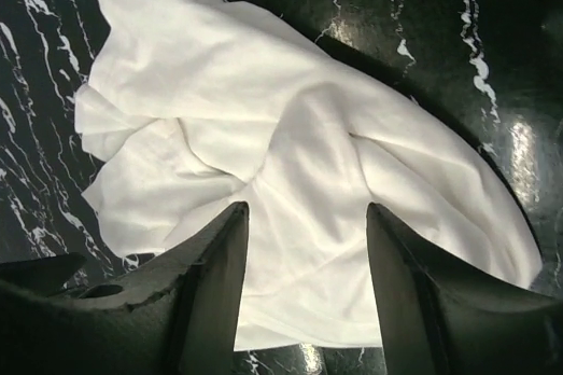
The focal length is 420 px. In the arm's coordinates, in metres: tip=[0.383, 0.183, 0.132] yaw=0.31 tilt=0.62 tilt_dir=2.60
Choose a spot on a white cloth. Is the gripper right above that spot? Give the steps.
White cloth: at (210, 107)
Where the gripper would land: (380, 129)
Offset right in the picture ~ -0.108 m
Offset up in the picture ~ 0.001 m
Picture right, in the arm's axes = (cos(yaw), sin(yaw)) = (cos(0.31), sin(0.31)) = (0.952, 0.305)
Picture up, in the arm's axes = (-sin(yaw), cos(yaw)) = (-0.305, 0.952)
Move = offset right * picture right + offset up * picture up = -0.108 * (0.952, 0.305) + 0.001 * (-0.305, 0.952) = (-0.103, -0.032) m
Goal = tip + move = (0.383, 0.183) + (-0.103, -0.032) = (0.280, 0.151) m
Distance to move = sqrt((-0.103)**2 + (-0.032)**2) = 0.108 m
Lined up (within 0.02 m)? 0.108 >= 0.02, so no
